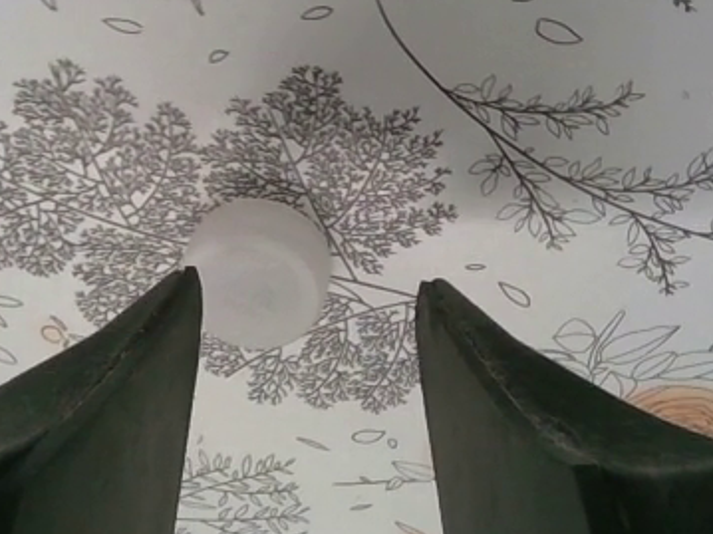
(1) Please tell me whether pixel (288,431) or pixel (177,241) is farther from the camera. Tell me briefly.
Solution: Looks like pixel (288,431).
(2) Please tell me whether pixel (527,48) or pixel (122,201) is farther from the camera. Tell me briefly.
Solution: Looks like pixel (122,201).
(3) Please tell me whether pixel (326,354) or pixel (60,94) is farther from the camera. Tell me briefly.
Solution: Looks like pixel (326,354).
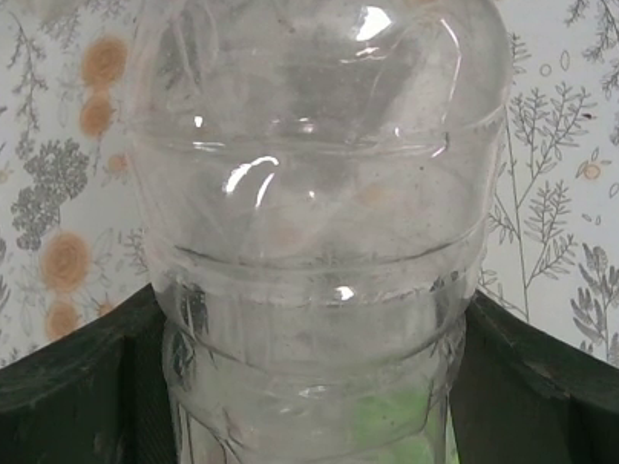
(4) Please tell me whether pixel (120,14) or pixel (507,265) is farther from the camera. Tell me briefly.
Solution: Looks like pixel (120,14).
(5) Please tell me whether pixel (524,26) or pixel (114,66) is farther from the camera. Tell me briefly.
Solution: Looks like pixel (114,66).
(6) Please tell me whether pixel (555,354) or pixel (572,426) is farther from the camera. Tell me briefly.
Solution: Looks like pixel (555,354).
